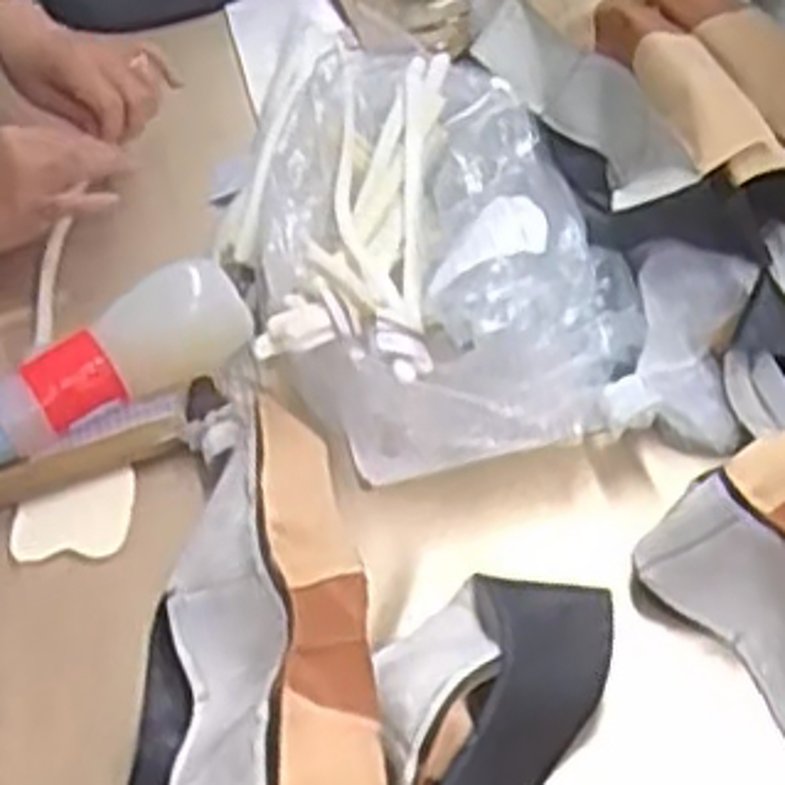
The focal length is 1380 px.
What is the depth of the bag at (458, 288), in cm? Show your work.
Edges: (422, 54), (422, 478)
True size ≈ 28.5 cm
Apparent size = 478 − 54 = 424 px
Distance = focal length × true size / apparent size = 1380 × 28.5 / 424 = 92.8 cm
